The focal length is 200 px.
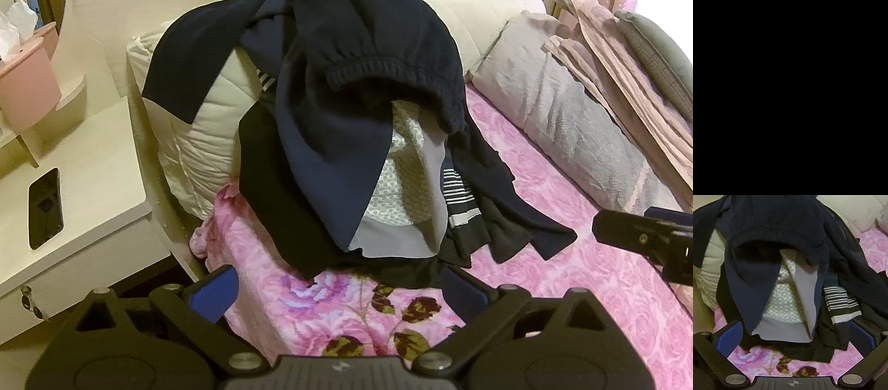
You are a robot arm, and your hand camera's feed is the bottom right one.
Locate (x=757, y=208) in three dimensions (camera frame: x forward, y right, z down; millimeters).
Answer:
(433, -79, -196)

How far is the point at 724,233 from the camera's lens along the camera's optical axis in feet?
1.98

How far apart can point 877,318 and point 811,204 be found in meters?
0.38

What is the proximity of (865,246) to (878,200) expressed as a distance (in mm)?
259

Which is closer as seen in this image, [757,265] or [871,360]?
[871,360]

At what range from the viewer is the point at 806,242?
0.45 meters

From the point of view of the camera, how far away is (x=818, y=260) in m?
0.47

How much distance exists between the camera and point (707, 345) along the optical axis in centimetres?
8.1

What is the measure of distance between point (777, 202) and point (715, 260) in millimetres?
360

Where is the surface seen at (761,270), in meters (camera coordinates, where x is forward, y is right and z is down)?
(0.507, -0.076, -0.056)

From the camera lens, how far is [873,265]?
2.467 feet

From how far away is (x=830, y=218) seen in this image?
532 mm

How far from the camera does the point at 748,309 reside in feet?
1.67

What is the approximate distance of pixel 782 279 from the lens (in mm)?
511

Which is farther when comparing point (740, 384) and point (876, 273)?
point (876, 273)

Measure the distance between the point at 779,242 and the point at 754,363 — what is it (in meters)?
0.35

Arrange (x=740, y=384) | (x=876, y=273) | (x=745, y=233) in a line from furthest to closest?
(x=876, y=273)
(x=745, y=233)
(x=740, y=384)

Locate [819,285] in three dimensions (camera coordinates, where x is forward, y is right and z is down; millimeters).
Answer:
(526, 77, -17)

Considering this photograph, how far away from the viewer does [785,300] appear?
531mm

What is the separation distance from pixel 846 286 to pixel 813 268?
153mm

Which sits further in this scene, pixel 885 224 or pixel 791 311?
pixel 885 224

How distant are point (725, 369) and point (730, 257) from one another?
0.52 meters

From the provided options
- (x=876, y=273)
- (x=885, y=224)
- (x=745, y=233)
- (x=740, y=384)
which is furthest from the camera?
(x=885, y=224)
